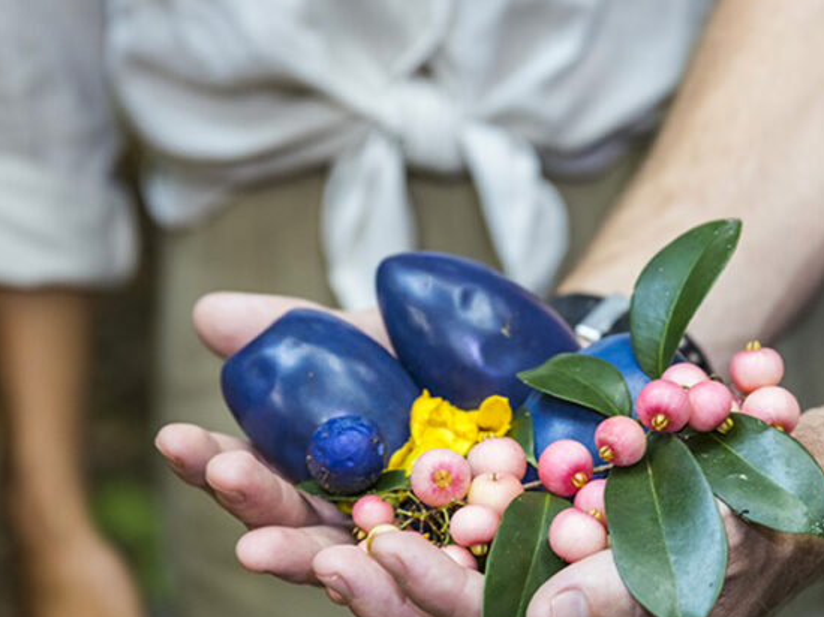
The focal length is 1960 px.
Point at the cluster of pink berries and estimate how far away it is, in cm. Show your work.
Pixel: (573, 462)
Edge pixels: (361, 535), (781, 376)
Apparent span = √((781 − 361)² + (535 − 376)²) = 449 px
Real span ≈ 14.0 cm
Distance from the camera = focal length × real span ÷ apparent span = 1960 × 14.0 ÷ 449 = 61.1 cm
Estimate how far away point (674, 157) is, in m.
0.750
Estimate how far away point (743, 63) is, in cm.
76.1
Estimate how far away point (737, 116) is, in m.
0.751
